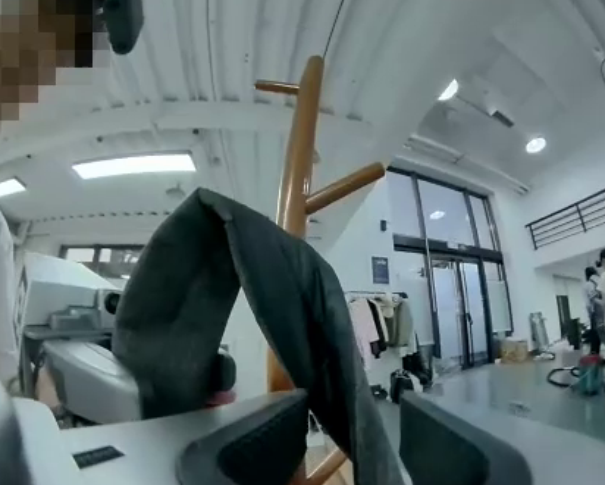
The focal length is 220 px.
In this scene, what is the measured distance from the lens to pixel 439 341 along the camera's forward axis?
344.9 cm

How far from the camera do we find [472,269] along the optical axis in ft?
13.149

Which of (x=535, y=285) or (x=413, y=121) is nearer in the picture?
(x=413, y=121)

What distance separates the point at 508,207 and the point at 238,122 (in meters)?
6.344

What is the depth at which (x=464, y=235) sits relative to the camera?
4.219 m

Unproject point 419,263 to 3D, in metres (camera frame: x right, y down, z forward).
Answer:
(2.227, 0.368, 3.849)

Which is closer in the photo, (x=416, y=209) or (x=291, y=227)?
(x=291, y=227)

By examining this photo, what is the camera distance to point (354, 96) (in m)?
1.471

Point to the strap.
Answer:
(309, 327)

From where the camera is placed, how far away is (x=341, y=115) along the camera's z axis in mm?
1640

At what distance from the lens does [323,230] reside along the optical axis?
124.50 inches

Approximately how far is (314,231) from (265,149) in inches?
59.98

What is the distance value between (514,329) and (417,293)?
305.9cm

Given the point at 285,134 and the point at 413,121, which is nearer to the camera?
the point at 413,121

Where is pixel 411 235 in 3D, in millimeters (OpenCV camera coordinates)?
(2103, -175, 3974)

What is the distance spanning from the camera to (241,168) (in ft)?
7.408

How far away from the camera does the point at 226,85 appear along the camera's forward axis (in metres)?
1.417

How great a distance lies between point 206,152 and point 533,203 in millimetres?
6915
